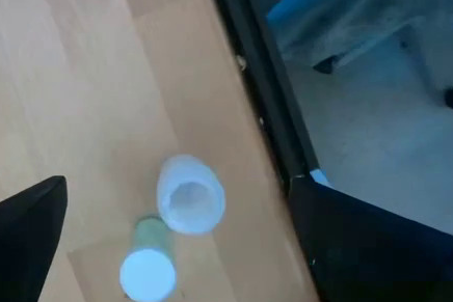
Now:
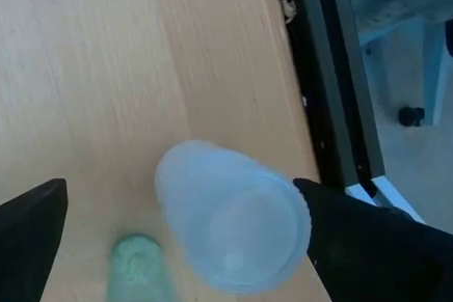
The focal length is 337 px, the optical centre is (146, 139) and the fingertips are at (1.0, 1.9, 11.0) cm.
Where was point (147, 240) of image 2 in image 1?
[156, 219]
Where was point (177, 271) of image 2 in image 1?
[179, 240]
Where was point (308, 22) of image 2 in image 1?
[252, 74]
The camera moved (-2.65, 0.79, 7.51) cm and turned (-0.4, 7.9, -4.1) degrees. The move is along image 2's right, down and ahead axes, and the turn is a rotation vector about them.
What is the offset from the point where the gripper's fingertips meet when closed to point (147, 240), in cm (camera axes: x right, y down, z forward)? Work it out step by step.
Match in image 1: (156, 219)
Lens distortion: small
With the camera's turn undone = (156, 219) rotated by (0.4, -7.9, 4.1) degrees = (104, 216)
Disparity in x = 104 − 147 = -43 px
Pixels from centre = 104 − 146 = -42 px
Depth = (focal length × move right − pixels from centre × move ahead) ÷ disparity = (337 × (-2.65) − (-42) × 7.51) ÷ (-43) = (-893.05 − (-315.42)) ÷ (-43) = -577.63 ÷ (-43) = 13.4 cm
Right of the camera = (x − centre x) × depth ÷ focal length = (147 − 146) × 13.4 ÷ 337 = 0.0 cm
Down from the camera = (y − centre y) × depth ÷ focal length = (240 − 139) × 13.4 ÷ 337 = 4.0 cm
From the fingertips = (right, down, depth) − fingertips = (0.0, 4.0, 13.4) − (1.0, 1.9, 11.0) = (-1.0, 2.1, 2.4) cm
Between the fingers? no
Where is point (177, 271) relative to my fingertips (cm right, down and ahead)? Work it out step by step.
Match in image 1: (179, 240)
Lens distortion: small
With the camera's turn undone = (179, 240) rotated by (0.4, -7.9, 4.1) degrees = (125, 238)
Disparity in x = 125 − 177 = -52 px
Pixels from centre = 125 − 146 = -21 px
Depth = (focal length × move right − pixels from centre × move ahead) ÷ disparity = (337 × (-2.65) − (-21) × 7.51) ÷ (-52) = (-893.05 − (-157.71)) ÷ (-52) = -735.34 ÷ (-52) = 14.1 cm
Right of the camera = (x − centre x) × depth ÷ focal length = (177 − 146) × 14.1 ÷ 337 = 1.3 cm
Down from the camera = (y − centre y) × depth ÷ focal length = (271 − 139) × 14.1 ÷ 337 = 5.5 cm
From the fingertips = (right, down, depth) − fingertips = (1.3, 5.5, 14.1) − (1.0, 1.9, 11.0) = (0.3, 3.6, 3.1) cm
Between the fingers? no
